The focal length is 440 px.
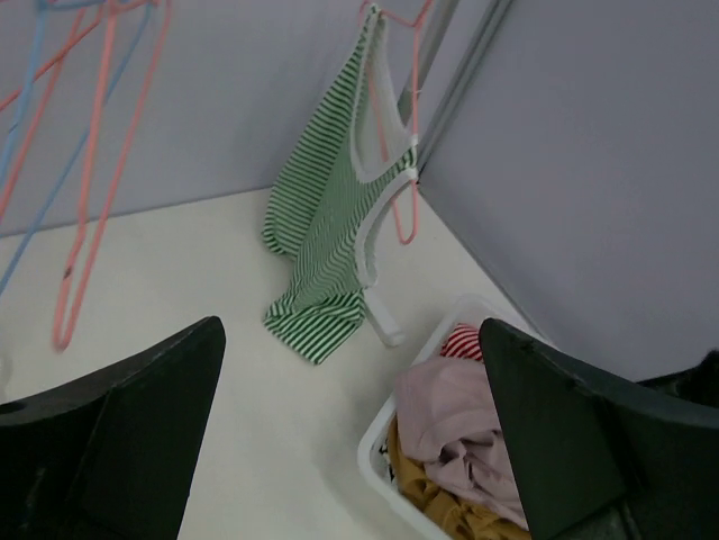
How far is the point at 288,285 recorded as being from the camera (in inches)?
28.46

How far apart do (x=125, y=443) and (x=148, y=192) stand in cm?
70.3

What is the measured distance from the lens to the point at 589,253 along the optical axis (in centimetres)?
78.7

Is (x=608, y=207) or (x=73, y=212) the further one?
(x=608, y=207)

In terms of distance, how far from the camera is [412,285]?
0.81 m

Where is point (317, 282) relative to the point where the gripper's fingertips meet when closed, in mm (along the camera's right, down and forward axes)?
(-58, -7, 453)

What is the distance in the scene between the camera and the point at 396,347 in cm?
71.5

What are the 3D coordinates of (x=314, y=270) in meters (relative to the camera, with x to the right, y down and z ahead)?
(-0.066, -0.005, 0.617)

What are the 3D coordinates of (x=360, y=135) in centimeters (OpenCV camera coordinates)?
(-0.1, -18.3, 57.8)

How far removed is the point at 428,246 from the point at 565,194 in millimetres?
270

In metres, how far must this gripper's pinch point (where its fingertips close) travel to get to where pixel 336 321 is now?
0.53

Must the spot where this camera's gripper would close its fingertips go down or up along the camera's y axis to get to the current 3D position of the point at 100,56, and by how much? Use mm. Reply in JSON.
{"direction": "up", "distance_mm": 272}

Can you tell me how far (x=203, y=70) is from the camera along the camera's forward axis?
23.16 inches

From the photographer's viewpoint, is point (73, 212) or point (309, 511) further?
point (73, 212)

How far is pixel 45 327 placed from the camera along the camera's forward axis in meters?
0.56

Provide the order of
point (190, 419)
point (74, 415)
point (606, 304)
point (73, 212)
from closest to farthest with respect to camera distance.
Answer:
point (74, 415)
point (190, 419)
point (73, 212)
point (606, 304)

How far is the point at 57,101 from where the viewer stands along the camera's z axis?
0.52 meters

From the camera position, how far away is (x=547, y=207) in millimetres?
829

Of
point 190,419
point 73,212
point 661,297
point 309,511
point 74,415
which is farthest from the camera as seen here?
point 661,297

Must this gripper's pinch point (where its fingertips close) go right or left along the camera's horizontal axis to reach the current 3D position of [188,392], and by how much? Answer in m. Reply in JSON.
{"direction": "left", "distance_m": 0.044}

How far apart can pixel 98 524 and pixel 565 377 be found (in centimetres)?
9.5

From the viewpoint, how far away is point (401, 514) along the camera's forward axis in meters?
0.46

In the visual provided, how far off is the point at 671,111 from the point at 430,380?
1.735 feet

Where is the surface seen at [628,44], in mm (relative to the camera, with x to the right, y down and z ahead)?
(401, -344, 649)

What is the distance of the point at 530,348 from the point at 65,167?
2.207 feet

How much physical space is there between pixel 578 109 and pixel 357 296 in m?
0.49

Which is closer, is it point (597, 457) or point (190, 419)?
point (597, 457)
